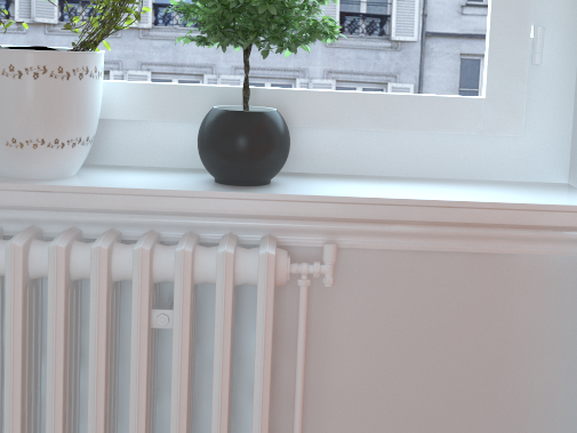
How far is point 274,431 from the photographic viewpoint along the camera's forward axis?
69.0 inches

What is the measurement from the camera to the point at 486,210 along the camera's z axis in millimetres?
1623

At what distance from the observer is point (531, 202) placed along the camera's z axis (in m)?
1.62

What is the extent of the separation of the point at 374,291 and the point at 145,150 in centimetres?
49

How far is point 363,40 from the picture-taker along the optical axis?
1.80 meters

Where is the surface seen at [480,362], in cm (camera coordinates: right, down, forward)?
(33, 25, 173)

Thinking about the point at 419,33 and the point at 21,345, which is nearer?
the point at 21,345

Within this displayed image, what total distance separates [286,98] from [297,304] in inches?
14.6

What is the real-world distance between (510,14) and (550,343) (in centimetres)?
58

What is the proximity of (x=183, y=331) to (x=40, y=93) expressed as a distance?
0.43 m

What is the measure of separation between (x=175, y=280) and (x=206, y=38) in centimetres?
41

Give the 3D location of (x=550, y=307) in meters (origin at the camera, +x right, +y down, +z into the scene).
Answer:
(0.44, 0.16, 1.71)

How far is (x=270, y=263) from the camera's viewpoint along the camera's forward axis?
156 cm

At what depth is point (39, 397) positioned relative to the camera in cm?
173

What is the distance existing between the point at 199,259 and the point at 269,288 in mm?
122

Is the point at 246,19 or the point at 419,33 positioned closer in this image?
the point at 246,19

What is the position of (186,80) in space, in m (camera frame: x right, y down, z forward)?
(-0.18, -0.24, 1.81)

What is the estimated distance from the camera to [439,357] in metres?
1.73

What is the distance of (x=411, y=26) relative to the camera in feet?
5.88

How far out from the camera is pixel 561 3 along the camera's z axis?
1796mm
